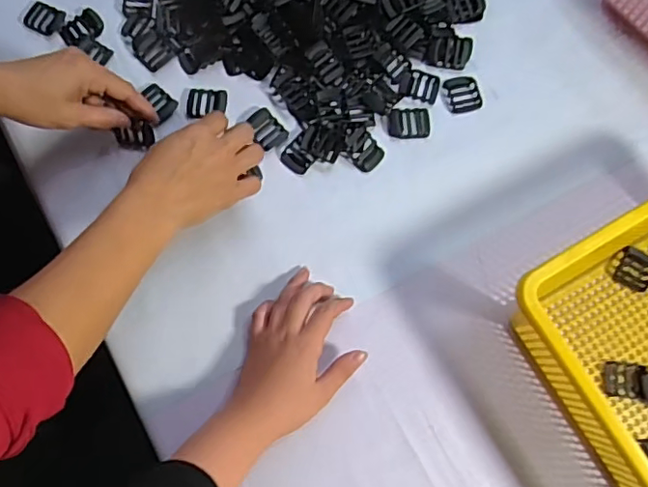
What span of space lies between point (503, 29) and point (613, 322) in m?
0.292

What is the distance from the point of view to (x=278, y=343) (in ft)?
1.463

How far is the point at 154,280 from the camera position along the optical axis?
484 millimetres

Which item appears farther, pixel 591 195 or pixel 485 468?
pixel 591 195

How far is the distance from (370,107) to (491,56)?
0.427 ft

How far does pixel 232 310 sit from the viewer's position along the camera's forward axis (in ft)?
1.595

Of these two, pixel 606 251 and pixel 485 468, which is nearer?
pixel 485 468

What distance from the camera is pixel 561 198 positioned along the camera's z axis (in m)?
0.535

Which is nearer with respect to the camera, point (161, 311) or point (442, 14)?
point (161, 311)

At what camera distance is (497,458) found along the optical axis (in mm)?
467

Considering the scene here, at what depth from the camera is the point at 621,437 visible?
1.256 ft

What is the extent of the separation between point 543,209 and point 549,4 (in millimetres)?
207

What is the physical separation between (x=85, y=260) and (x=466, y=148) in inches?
14.04

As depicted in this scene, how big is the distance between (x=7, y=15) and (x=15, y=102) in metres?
0.173

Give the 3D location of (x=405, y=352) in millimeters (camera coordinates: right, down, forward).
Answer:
(69, 93, 486)

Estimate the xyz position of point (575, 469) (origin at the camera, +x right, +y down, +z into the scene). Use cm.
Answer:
(20.5, 18.5, 47.2)

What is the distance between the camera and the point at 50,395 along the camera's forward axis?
30.5cm

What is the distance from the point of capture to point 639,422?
0.480m

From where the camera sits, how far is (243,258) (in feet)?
1.645

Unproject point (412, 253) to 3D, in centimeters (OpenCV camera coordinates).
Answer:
(7.9, 0.9, 51.2)

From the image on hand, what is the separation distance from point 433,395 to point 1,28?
532 millimetres
